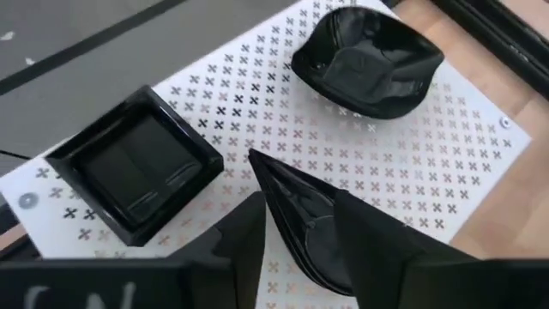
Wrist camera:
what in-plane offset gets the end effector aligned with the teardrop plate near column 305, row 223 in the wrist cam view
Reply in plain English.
0.5 cm to the right and 2.5 cm down, roughly.

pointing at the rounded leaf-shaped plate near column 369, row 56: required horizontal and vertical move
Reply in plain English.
It needs 5.6 cm to the right and 5.6 cm up.

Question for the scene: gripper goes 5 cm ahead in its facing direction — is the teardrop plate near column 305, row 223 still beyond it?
no

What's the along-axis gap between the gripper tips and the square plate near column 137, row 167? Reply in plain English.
Approx. 4.3 cm.

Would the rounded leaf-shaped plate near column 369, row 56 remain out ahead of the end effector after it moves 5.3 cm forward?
yes

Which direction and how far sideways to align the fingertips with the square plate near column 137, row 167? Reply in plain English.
About 8.6 cm to the left.

